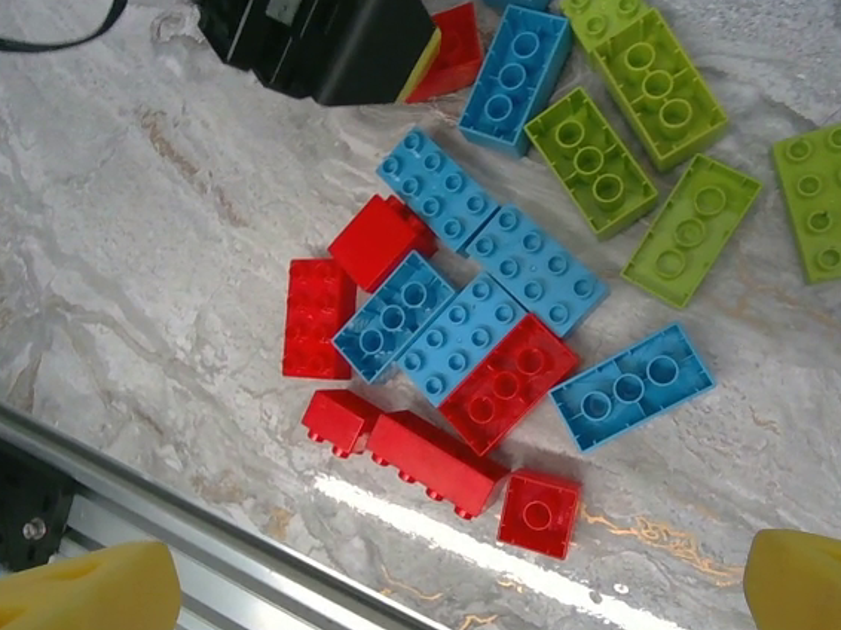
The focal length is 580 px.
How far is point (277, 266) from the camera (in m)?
0.337
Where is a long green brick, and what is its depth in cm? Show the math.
Location: (712, 198)
Endpoints: (653, 293), (730, 168)
Size in pixels = √((730 - 653)² + (293 - 168)²) = 147 px
Actual size ≈ 6.4 cm
Distance = focal length × actual size / size in pixels = 580 × 6.4 / 147 = 25.3 cm
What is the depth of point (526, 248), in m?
0.268
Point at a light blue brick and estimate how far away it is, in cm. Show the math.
Location: (658, 373)
Endpoints: (566, 423), (696, 353)
Size in pixels = √((696 - 566)² + (423 - 353)²) = 148 px
Actual size ≈ 6.4 cm
Distance = focal length × actual size / size in pixels = 580 × 6.4 / 148 = 25.1 cm
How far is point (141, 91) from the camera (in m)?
0.380
